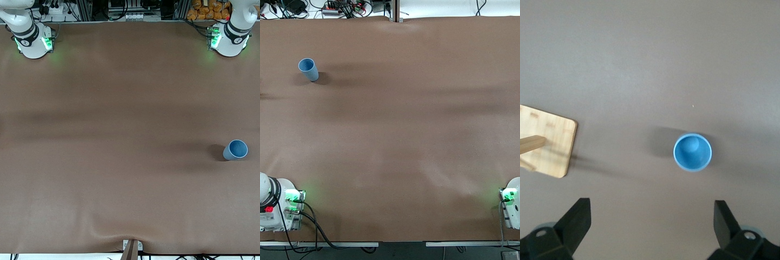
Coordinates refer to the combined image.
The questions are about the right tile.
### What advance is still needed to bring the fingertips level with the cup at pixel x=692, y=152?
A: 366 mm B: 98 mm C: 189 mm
A

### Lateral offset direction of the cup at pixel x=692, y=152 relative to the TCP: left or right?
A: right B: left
A

